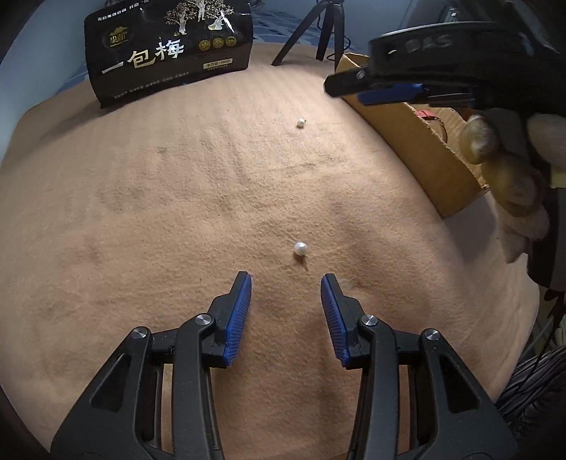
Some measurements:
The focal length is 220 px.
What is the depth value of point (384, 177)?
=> Point (384, 177) sits about 20.5cm away.
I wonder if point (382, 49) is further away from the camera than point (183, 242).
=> no
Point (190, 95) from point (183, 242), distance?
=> Roughly 20.2cm.
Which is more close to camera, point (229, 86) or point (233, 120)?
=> Closer: point (233, 120)
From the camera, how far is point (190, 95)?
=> Roughly 22.4cm from the viewpoint.
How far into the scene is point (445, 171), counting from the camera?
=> The depth is 17.3cm.
